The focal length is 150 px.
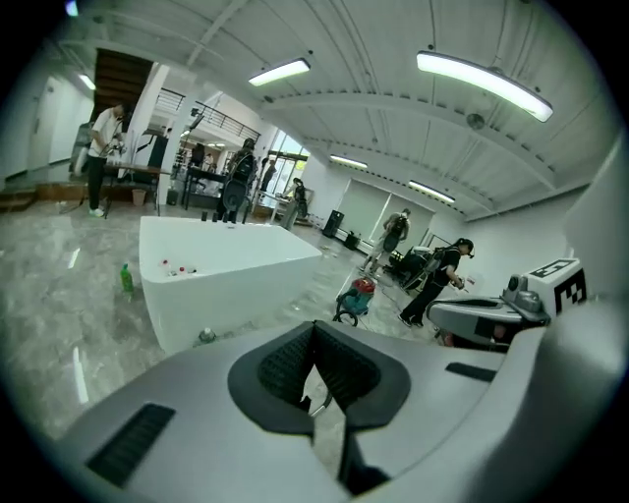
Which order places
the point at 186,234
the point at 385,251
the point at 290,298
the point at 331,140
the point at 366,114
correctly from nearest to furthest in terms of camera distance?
the point at 186,234 < the point at 290,298 < the point at 366,114 < the point at 385,251 < the point at 331,140

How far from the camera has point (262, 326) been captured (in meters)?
1.15

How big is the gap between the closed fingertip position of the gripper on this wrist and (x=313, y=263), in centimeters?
146.9

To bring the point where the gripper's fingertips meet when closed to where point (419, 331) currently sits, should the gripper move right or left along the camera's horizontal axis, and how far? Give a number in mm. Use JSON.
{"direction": "right", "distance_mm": 1699}

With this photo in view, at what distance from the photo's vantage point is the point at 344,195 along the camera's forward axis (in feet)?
18.31

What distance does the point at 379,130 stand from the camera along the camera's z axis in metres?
2.38

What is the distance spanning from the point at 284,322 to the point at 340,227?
4952 millimetres

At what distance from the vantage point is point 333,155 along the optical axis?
163.69 inches

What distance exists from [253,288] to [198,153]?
169.31 inches

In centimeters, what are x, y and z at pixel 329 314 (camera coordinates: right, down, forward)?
(18.2, 77.4, 165.5)

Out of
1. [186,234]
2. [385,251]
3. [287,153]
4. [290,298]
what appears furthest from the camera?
[287,153]

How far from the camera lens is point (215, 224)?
1170mm

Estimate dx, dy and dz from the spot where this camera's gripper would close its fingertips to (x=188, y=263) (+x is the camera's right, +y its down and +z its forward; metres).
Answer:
(-0.654, 0.022, 0.517)

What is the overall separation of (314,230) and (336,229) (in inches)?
35.01

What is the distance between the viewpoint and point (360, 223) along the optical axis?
541.2 cm

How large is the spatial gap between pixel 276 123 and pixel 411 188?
466.8 cm

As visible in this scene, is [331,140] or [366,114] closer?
[366,114]

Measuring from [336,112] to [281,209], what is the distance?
10.368ft

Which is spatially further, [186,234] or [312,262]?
[312,262]

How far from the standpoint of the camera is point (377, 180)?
485.1 cm

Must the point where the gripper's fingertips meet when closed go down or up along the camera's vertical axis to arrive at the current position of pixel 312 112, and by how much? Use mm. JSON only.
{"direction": "up", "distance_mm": 3145}

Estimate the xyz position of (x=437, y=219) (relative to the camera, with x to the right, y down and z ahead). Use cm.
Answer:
(403.8, -97.1, 398.9)

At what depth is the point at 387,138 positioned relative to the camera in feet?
8.24

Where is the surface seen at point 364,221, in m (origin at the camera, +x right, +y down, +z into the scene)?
(1.861, -1.035, 5.332)

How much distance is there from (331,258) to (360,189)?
10.900ft

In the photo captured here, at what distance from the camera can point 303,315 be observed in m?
1.48

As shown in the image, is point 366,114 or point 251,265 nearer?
point 251,265
